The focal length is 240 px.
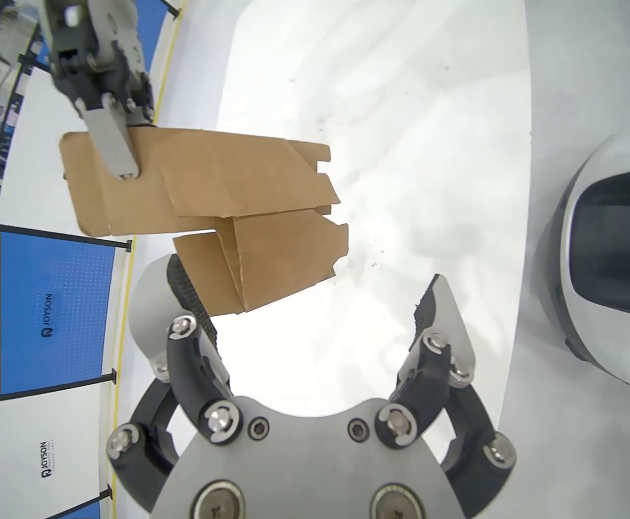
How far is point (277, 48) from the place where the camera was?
47.5 cm

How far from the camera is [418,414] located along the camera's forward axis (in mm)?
64

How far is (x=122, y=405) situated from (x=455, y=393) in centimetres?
303.0

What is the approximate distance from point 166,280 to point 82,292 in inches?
112.46

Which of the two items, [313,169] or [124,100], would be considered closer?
[124,100]

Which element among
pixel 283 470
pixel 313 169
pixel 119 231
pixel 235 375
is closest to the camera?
pixel 283 470

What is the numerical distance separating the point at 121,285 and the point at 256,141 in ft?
9.397

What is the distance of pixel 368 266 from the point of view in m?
0.327

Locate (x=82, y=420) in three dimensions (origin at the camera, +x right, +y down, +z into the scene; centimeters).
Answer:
(-221.7, 153.0, 212.5)

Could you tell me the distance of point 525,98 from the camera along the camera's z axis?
24.0 centimetres

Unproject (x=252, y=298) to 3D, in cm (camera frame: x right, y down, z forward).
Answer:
(-4.5, 2.7, 19.4)

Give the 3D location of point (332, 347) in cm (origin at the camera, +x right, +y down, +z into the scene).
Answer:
(3.8, 11.9, 34.2)

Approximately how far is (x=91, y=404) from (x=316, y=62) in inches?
130.46

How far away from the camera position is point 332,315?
0.349 m

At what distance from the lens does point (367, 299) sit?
0.323m

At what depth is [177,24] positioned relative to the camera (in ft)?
8.215

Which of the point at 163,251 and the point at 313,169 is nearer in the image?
the point at 313,169

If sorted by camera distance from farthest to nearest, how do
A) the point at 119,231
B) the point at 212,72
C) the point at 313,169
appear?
1. the point at 212,72
2. the point at 313,169
3. the point at 119,231

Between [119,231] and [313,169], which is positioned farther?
[313,169]

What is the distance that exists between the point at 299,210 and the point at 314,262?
52mm

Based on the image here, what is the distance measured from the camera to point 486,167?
0.260 m

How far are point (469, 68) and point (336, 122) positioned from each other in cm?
18.8

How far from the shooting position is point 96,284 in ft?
7.125
